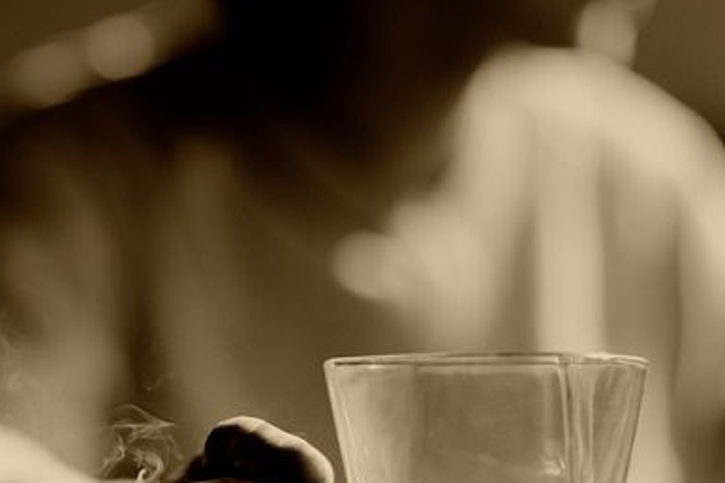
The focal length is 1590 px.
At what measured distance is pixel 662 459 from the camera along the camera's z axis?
127 cm

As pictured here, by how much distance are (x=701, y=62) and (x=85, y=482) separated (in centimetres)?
66

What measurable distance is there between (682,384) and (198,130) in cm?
44

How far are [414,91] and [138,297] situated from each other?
0.93ft

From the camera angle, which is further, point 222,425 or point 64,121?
point 64,121

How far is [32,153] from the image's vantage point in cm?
124

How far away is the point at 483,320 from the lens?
1.27 m

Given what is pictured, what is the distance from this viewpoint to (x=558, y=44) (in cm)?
132

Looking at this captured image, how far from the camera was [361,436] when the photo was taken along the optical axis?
688 mm

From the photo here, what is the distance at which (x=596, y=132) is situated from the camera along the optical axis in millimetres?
1331

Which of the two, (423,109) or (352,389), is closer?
(352,389)

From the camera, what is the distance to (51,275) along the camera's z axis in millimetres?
1207

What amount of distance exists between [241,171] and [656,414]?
0.38 meters

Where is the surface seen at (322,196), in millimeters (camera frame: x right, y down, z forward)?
(-32, -36, 1267)

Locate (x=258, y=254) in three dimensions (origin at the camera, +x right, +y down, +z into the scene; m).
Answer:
(-0.08, 0.01, 1.24)

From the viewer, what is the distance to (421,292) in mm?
1265

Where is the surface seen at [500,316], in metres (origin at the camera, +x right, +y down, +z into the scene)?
(0.11, 0.06, 1.27)

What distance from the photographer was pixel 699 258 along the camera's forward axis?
131cm

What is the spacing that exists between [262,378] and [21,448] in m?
0.28

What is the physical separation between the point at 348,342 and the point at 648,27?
36cm

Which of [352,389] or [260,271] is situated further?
[260,271]
